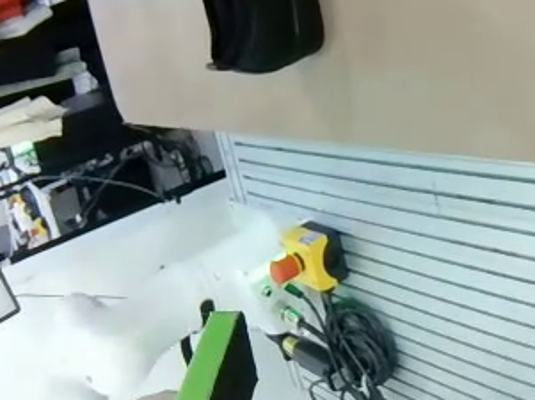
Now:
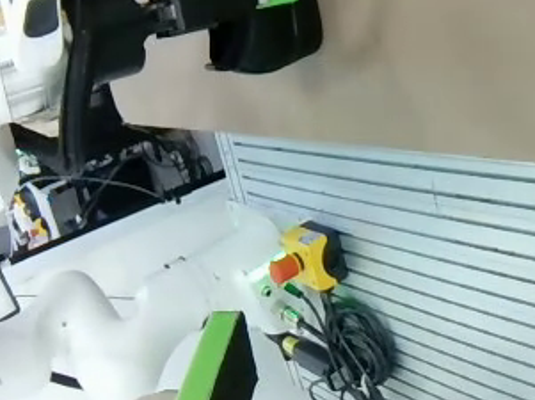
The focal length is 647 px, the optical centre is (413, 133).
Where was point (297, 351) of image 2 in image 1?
[298, 351]
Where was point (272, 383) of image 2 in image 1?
[272, 383]
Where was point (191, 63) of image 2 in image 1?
[192, 62]
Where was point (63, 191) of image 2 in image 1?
[63, 190]
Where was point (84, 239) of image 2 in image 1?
[84, 238]
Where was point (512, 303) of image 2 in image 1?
[512, 303]
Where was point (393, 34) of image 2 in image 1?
[395, 34]
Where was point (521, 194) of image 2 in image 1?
[522, 195]
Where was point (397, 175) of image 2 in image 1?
[398, 175]
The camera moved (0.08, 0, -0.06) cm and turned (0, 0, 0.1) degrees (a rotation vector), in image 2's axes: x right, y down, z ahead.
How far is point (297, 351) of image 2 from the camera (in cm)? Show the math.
Match in image 1: (298, 351)
Lens distortion: too large to triangulate
Estimated depth ≈ 109.9 cm
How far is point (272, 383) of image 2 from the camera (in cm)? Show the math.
Match in image 1: (272, 383)
Lens distortion: too large to triangulate
Estimated depth ≈ 122.5 cm
